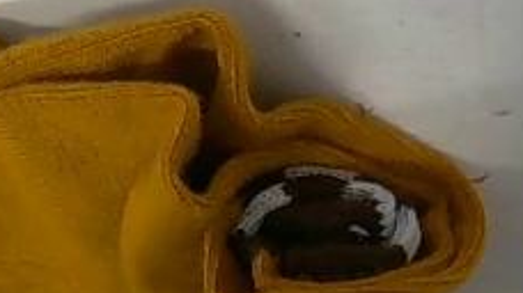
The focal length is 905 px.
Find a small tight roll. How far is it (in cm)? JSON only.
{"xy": [327, 227], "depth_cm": 13.5}
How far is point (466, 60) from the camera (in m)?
0.126
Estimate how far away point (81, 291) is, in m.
0.169
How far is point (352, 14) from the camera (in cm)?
12.5
